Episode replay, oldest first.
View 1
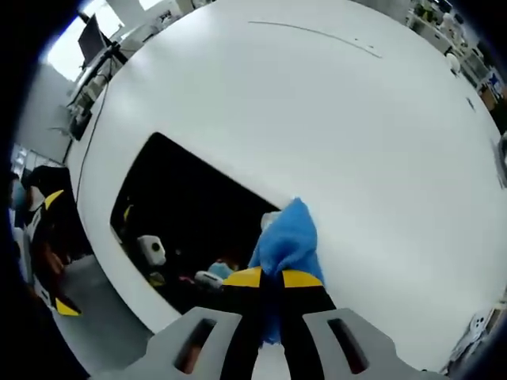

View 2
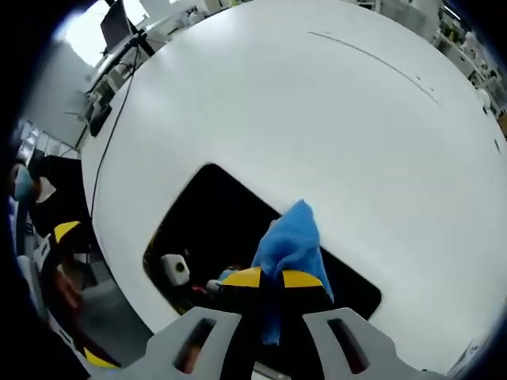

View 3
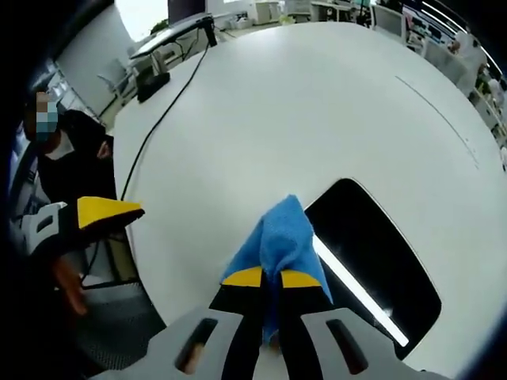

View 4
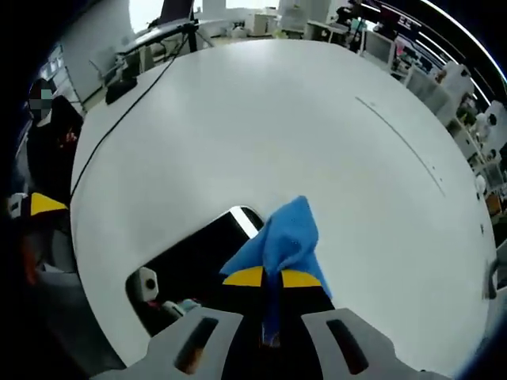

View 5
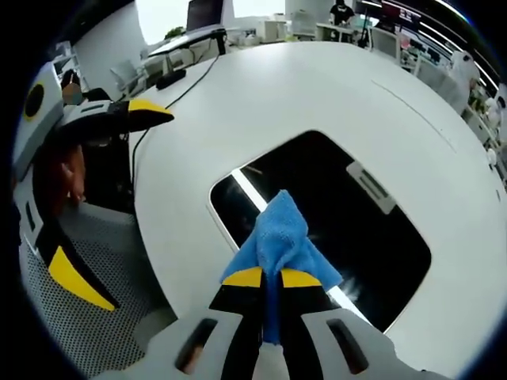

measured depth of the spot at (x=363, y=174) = 6.5 inches
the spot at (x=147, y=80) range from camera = 50.4 inches
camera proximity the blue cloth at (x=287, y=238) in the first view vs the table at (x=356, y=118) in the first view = the blue cloth
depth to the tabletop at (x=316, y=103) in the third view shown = 7.7 inches
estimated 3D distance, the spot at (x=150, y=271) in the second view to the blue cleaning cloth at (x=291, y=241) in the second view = 6.7 inches
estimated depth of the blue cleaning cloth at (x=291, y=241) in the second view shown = 4.3 inches
